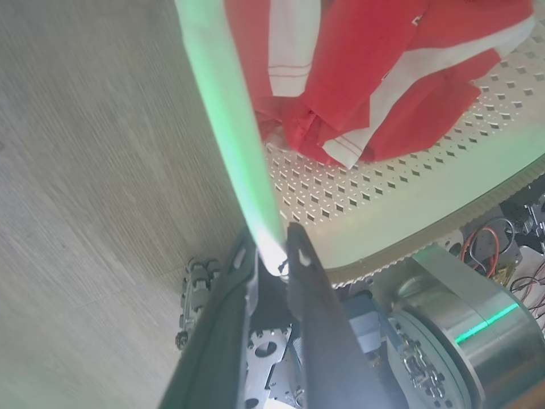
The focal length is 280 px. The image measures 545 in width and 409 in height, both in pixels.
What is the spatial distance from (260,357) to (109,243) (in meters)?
0.246

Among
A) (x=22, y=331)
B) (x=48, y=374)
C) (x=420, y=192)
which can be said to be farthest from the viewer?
(x=48, y=374)

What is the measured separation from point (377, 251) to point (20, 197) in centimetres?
38.9

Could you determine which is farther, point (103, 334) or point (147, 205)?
point (103, 334)

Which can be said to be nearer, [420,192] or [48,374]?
[420,192]

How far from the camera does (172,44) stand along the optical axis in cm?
29.1

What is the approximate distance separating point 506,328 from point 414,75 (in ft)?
0.866

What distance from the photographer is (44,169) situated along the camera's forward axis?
1.035ft

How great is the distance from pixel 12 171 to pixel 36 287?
0.171m

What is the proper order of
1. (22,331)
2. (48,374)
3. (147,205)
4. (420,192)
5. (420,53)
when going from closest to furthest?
(420,53)
(420,192)
(147,205)
(22,331)
(48,374)

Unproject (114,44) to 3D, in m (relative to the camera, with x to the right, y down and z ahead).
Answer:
(-0.160, -0.162, 0.277)

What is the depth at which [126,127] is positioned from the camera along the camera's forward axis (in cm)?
31.7

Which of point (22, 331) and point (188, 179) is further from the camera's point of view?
point (22, 331)

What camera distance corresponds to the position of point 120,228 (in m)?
0.374

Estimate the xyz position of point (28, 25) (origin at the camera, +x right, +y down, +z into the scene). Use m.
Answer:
(-0.230, -0.169, 0.252)

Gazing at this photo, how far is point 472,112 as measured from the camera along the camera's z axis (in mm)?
230

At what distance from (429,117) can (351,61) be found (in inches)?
3.94

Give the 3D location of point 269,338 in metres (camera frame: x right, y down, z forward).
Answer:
(-0.003, 0.144, 0.304)

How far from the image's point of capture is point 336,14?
0.150m

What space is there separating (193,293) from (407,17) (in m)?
0.305

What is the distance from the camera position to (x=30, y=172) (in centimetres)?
31.3

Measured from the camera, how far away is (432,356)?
0.928ft

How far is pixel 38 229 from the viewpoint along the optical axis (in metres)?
0.346
